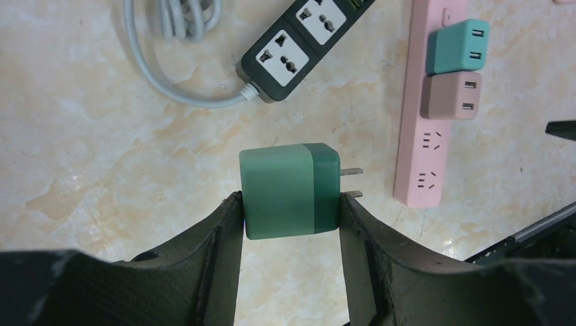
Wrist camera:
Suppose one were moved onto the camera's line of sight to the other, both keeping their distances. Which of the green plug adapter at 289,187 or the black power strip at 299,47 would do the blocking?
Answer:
the green plug adapter
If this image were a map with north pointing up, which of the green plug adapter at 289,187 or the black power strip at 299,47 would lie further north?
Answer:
the black power strip
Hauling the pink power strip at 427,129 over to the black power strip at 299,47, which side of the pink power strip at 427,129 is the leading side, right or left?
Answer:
left
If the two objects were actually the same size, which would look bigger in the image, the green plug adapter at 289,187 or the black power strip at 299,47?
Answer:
the green plug adapter
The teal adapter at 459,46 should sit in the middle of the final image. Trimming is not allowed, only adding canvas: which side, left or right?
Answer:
right
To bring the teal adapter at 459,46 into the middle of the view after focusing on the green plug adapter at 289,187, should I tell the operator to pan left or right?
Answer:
right
